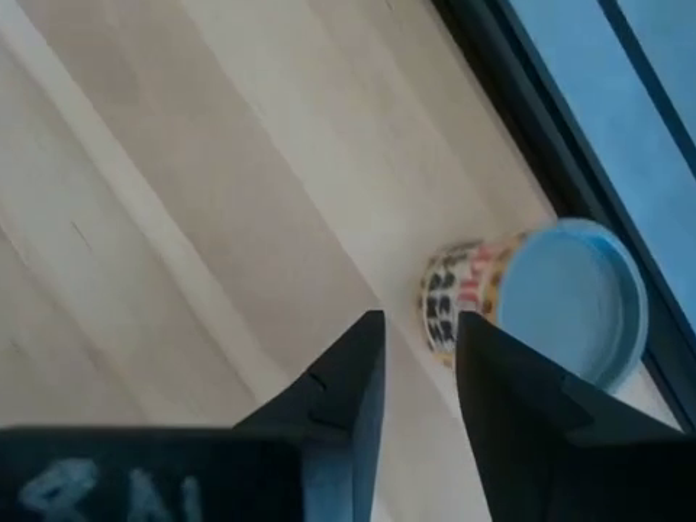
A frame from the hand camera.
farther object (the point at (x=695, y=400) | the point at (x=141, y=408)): the point at (x=695, y=400)
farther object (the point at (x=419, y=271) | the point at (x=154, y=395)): the point at (x=419, y=271)
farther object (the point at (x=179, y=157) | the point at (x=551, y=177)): the point at (x=551, y=177)
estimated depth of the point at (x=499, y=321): 15.1 centimetres
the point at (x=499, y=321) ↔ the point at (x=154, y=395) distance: 12.2 centimetres
